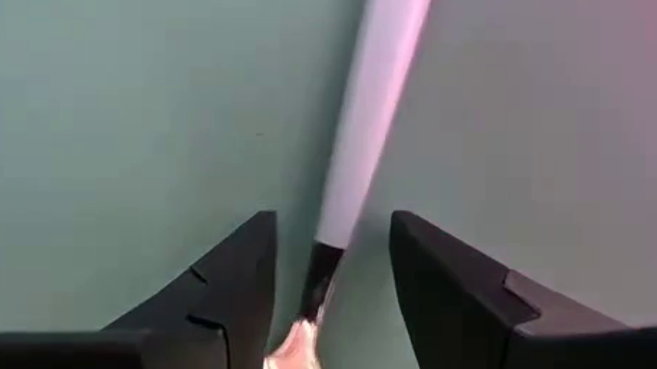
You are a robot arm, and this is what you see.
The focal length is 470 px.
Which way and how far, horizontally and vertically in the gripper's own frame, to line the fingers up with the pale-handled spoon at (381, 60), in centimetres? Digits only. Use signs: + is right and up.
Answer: 0.8, 4.0
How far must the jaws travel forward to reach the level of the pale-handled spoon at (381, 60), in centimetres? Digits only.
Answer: 1.2
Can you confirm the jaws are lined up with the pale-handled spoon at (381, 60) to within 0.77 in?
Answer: No.
